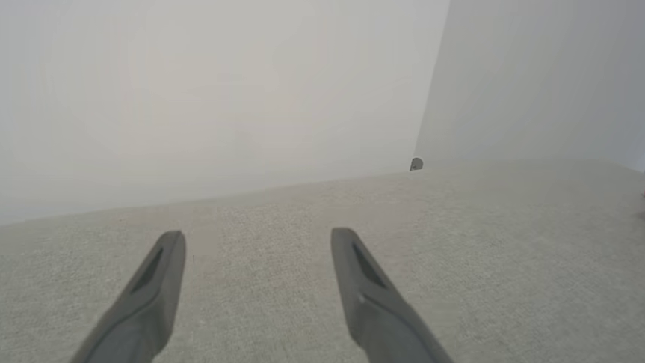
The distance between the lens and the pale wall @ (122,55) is 43.7cm.
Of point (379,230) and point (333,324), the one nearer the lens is point (333,324).
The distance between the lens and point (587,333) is 24.7cm.
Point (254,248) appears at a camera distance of 28.4cm.
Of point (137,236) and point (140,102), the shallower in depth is point (137,236).
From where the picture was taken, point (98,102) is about 44.7cm away.
